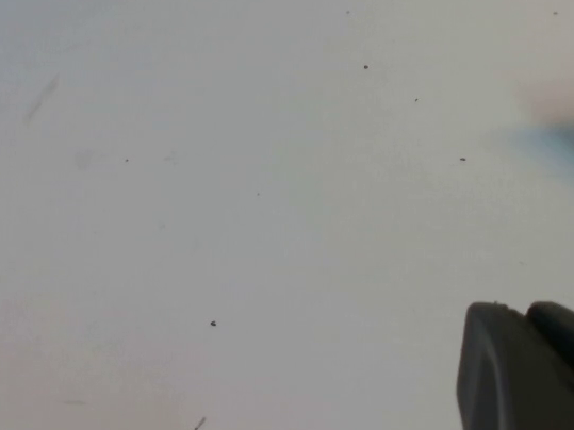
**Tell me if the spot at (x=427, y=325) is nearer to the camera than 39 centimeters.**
Yep.

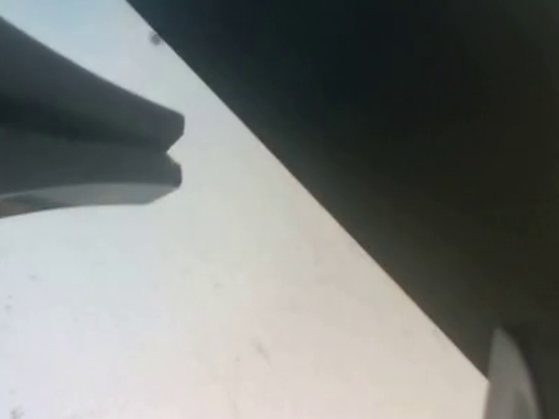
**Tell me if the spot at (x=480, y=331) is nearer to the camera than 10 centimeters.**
Nope.

